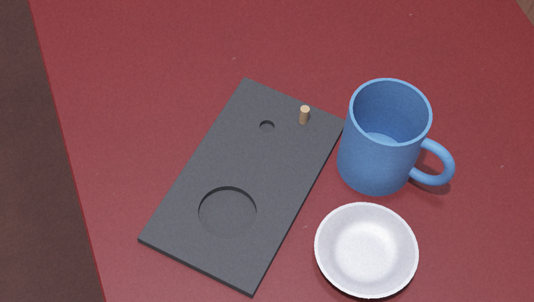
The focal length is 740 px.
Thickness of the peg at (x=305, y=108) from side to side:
9 mm
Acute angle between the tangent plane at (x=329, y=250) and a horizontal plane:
35 deg
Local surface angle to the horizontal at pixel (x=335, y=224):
45 deg
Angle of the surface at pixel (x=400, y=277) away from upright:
42 deg
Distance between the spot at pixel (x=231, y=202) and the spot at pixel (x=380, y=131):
167 mm
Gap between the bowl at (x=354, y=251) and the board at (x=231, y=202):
27 mm
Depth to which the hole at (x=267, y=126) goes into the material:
6 mm
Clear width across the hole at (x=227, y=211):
54 mm
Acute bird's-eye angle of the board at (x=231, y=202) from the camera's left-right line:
63 deg
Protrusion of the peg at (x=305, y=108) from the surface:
21 mm
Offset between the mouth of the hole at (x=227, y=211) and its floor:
8 mm
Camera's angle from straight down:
32 deg
